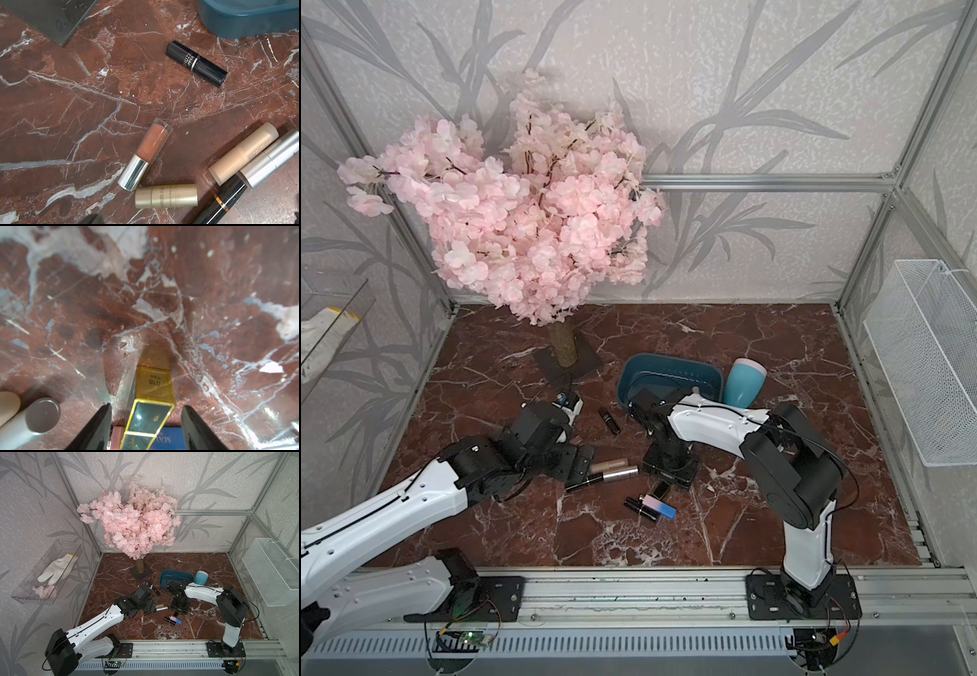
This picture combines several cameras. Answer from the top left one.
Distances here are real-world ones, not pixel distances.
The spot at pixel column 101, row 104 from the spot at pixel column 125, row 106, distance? 0.029 m
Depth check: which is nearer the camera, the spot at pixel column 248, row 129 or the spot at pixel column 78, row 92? the spot at pixel column 248, row 129
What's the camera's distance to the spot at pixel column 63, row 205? 0.243 m
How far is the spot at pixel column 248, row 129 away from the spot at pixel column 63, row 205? 0.220 m
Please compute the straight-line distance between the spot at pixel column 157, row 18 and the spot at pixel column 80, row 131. 0.161 m
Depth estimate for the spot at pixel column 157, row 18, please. 0.258 m
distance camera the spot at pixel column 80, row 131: 0.254 m
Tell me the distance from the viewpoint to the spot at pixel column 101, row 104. 0.254 m
